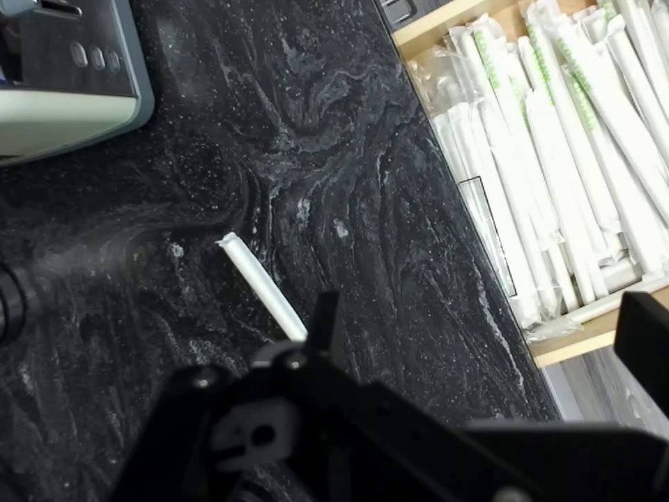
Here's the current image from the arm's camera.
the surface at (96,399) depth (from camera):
56 centimeters.
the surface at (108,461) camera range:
57 centimeters.
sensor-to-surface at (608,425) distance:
9 centimeters.
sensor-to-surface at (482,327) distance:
43 centimeters.
